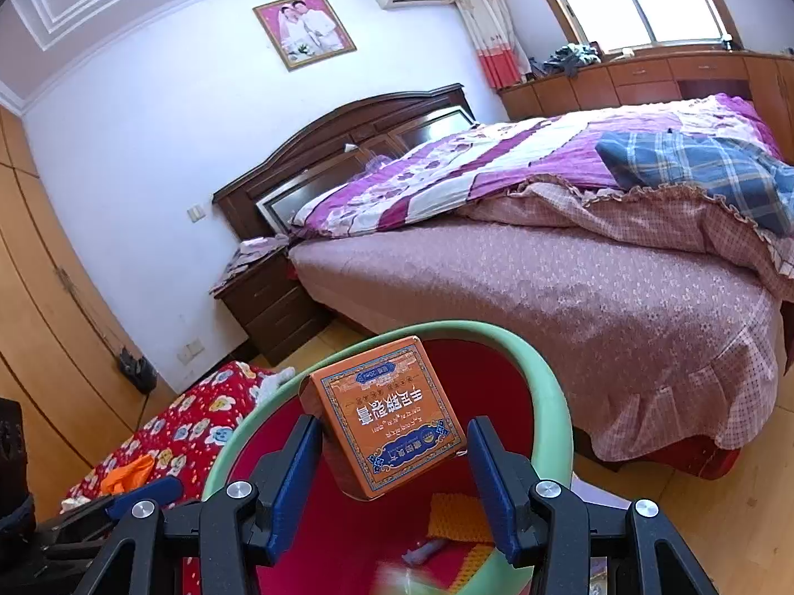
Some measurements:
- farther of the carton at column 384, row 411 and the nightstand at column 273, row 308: The nightstand.
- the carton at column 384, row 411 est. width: 0.05 m.
